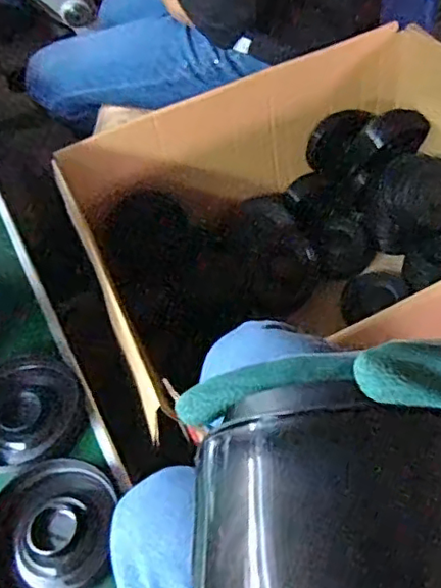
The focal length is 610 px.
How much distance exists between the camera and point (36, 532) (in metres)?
0.563

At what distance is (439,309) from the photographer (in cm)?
64.9

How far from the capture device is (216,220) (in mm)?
1076

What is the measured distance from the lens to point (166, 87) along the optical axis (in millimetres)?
1066

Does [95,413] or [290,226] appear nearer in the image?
[95,413]

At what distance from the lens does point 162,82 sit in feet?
3.478

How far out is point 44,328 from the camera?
708 mm

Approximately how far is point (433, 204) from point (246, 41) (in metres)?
0.423

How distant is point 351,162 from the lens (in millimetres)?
1064

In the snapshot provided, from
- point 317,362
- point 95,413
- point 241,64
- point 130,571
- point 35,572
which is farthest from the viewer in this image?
point 241,64

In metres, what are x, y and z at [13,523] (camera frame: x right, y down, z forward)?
(-0.181, 0.204, 0.565)

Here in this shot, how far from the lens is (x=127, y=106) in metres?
1.127

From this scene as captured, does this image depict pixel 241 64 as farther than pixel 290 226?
No

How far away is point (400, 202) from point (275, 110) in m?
0.278

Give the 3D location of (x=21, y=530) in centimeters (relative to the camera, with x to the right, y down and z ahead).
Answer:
(-17.3, 21.0, 56.3)

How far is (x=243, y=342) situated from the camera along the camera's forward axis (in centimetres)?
50.8

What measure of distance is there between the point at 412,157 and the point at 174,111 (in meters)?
0.421

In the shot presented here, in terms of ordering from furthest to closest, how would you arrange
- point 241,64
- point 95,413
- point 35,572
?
point 241,64
point 95,413
point 35,572

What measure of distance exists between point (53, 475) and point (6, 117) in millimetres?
1254

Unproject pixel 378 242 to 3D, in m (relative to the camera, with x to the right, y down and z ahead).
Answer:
(0.291, -0.096, 1.088)

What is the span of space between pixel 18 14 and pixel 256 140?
2.919 feet

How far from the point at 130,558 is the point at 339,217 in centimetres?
78.5

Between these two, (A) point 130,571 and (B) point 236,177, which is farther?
(B) point 236,177
